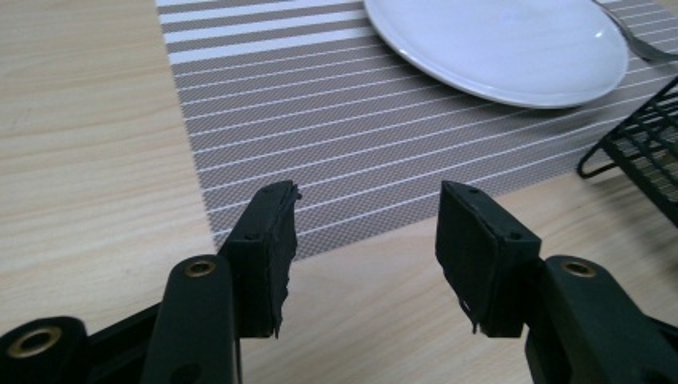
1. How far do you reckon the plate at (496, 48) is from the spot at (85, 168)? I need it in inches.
11.0 in
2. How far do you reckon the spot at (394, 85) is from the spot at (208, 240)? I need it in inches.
6.0 in
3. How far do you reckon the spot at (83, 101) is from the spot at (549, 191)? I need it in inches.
10.7 in
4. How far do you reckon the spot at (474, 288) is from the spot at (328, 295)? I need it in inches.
3.3 in
